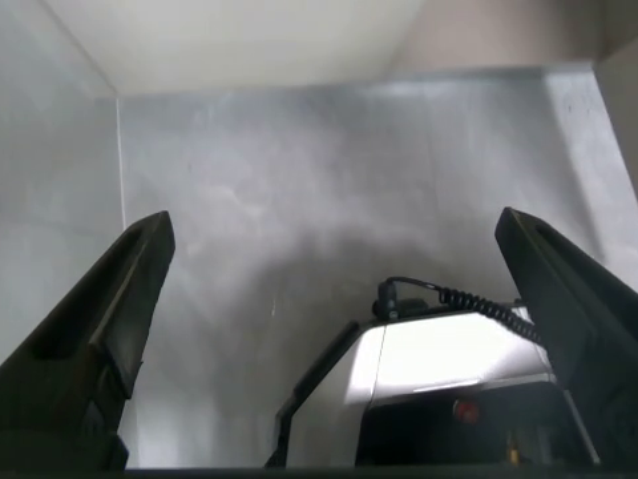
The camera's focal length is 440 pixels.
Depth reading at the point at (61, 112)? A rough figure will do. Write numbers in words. Fifty-two centimetres.
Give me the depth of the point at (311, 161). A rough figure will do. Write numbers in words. Seventy-seven centimetres.
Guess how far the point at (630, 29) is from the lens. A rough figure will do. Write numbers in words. Sixty-six centimetres.
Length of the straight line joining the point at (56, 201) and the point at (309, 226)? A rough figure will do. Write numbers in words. Forty centimetres.
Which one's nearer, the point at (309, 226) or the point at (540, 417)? The point at (540, 417).
